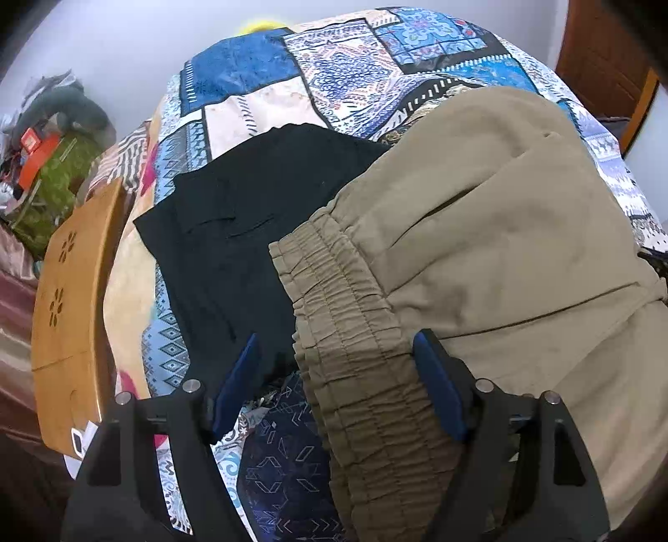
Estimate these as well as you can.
[request] what is distance of the point at (193, 224) to the camera
[reply] 226 mm
[request] Please report the distance between the lens and the point at (355, 77).
[reply] 321 mm
[request] If I'm looking through this camera, how far away is the elastic waistband at (346, 325)?
[reply] 113 mm
